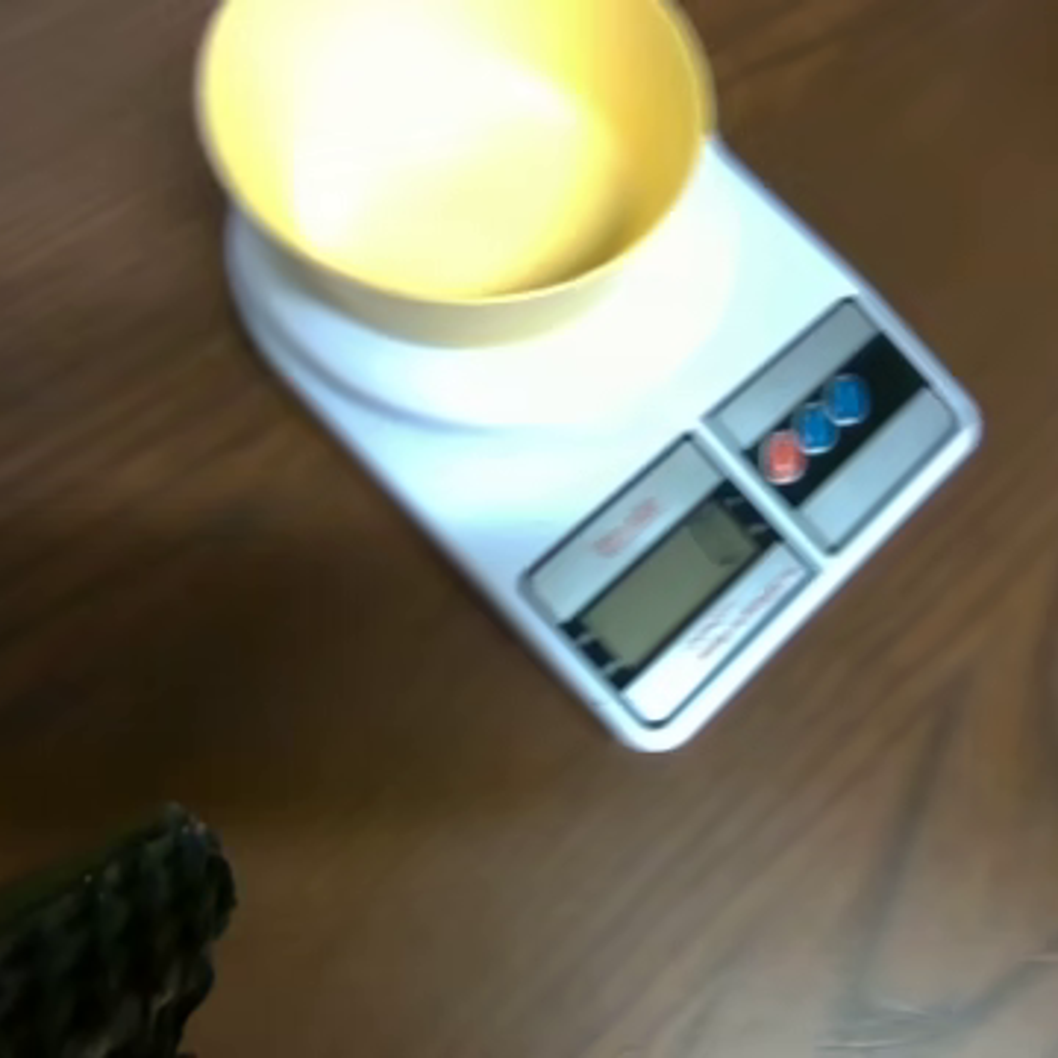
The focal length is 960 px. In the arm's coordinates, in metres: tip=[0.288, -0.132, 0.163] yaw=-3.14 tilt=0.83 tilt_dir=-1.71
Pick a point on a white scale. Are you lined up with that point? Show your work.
White scale: at (659, 465)
Going straight down, the gripper lands at: (573, 885)
Error right in the picture ≈ 0.017 m
Error up in the picture ≈ 0.112 m
Picture right, in the arm's axes = (cos(yaw), sin(yaw)) = (cos(-3.14), sin(-3.14)) = (-1.000, -0.002)
Picture up, in the arm's axes = (-sin(yaw), cos(yaw)) = (0.002, -1.000)
Move = error right · picture right + error up · picture up = 0.017 · (-1.000, -0.002) + 0.112 · (0.002, -1.000) = (-0.017, -0.112) m
New position = tip + move = (0.288, -0.132) + (-0.017, -0.112) = (0.271, -0.244) m
Distance to move = √((-0.017)² + (-0.112)²) = 0.113 m
Lined up (within 0.02 m)? 0.113 ≥ 0.02, so no
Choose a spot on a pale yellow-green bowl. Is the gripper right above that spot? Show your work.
Pale yellow-green bowl: at (451, 136)
Going straight down, the gripper lands at: (573, 885)
Error right in the picture ≈ -0.048 m
Error up in the picture ≈ 0.199 m
Picture right, in the arm's axes = (cos(yaw), sin(yaw)) = (cos(-3.14), sin(-3.14)) = (-1.000, -0.002)
Picture up, in the arm's axes = (-sin(yaw), cos(yaw)) = (0.002, -1.000)
Move = error right · picture right + error up · picture up = -0.048 · (-1.000, -0.002) + 0.199 · (0.002, -1.000) = (0.048, -0.199) m
New position = tip + move = (0.288, -0.132) + (0.048, -0.199) = (0.336, -0.331) m
Distance to move = √(0.048² + (-0.199)²) = 0.205 m
Lined up (within 0.02 m)? 0.205 ≥ 0.02, so no
